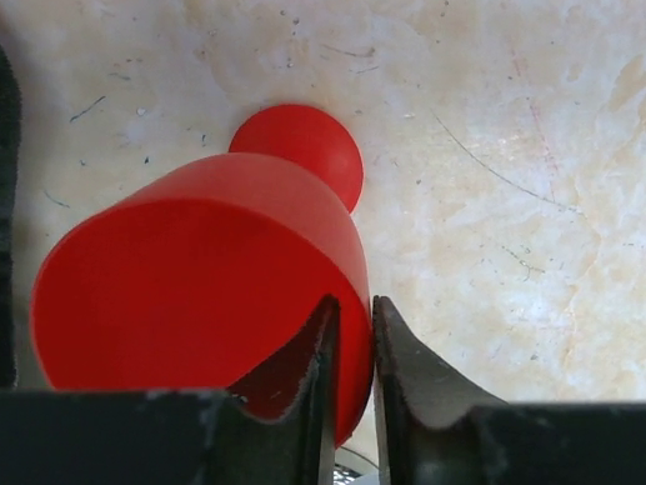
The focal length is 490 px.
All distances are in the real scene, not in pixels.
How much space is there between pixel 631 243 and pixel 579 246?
3.2 cm

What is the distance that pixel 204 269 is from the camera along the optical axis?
6.13 inches

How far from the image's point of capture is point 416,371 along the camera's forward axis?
0.09 meters

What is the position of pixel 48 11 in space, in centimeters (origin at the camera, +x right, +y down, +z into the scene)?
(-13.7, -11.5, 25.2)

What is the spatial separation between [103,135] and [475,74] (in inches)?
7.95

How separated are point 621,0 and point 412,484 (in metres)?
0.28

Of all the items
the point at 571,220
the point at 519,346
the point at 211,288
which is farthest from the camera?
the point at 519,346

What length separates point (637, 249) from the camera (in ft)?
0.91

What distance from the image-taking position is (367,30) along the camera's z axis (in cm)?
24.7

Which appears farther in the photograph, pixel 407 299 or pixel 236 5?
pixel 407 299

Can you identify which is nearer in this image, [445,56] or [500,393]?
[445,56]

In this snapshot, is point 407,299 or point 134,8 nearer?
point 134,8

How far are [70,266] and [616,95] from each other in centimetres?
26.8

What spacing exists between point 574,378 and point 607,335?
36 mm

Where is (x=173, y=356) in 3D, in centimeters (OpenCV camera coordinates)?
(-4.6, 3.5, 15.2)

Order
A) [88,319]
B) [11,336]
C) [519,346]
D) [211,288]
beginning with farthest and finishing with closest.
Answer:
[519,346], [11,336], [211,288], [88,319]

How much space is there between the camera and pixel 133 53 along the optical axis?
257 millimetres

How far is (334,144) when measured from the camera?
0.26 m

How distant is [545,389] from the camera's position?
31.2cm

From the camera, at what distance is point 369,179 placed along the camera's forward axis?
0.27 m

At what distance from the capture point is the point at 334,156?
0.838ft

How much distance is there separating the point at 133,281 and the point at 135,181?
152 millimetres

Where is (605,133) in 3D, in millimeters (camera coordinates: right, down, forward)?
(155, -60, 258)
